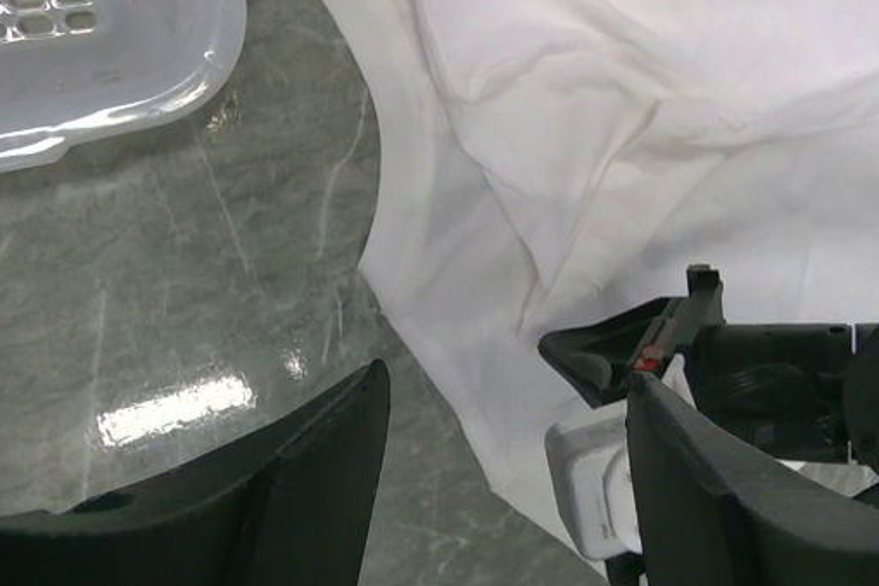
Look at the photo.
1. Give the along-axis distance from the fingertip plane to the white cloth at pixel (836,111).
32.4 cm.
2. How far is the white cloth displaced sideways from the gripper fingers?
Right 21.3 cm.
